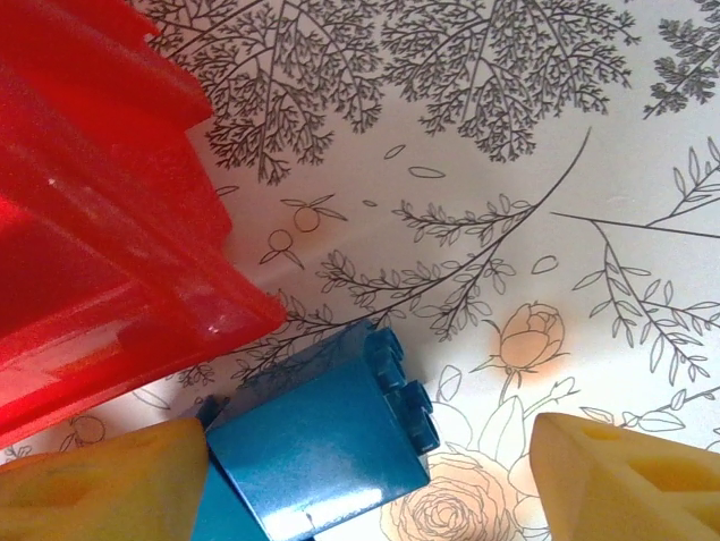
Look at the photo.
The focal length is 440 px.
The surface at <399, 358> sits 0.12 m from the camera.
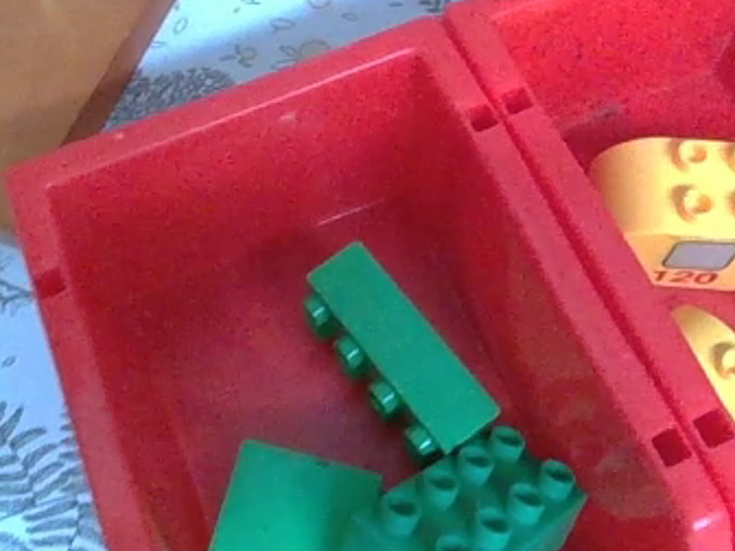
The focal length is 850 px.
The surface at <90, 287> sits 0.22 m from the camera.
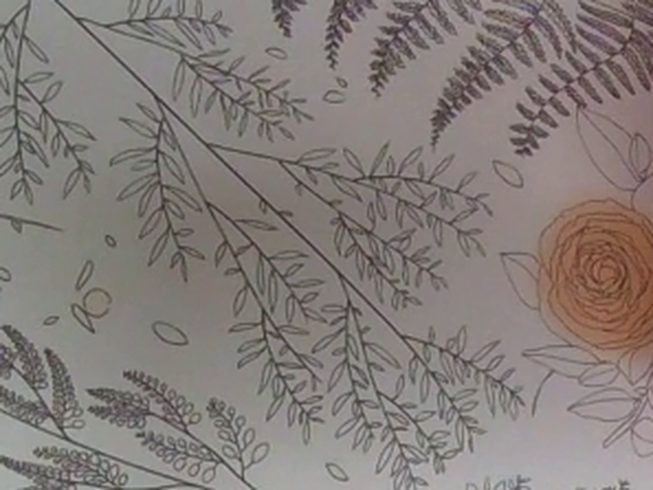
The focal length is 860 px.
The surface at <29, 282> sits 0.19 m from the camera.
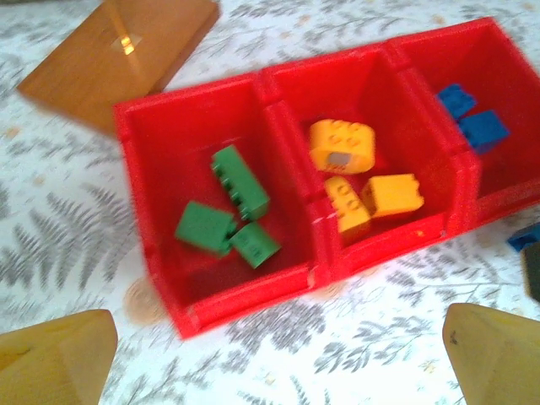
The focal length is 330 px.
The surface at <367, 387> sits 0.26 m from the camera.
